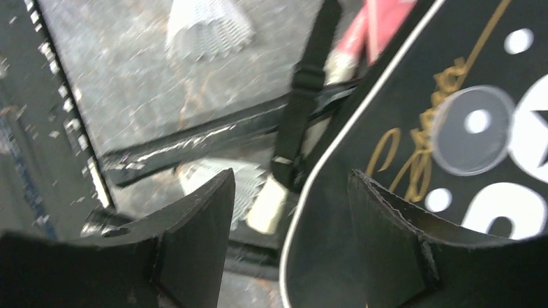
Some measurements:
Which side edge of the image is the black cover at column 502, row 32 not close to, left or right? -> Left
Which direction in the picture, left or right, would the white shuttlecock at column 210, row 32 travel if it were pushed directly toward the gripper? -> Right
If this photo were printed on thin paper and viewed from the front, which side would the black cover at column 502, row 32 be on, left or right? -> Right
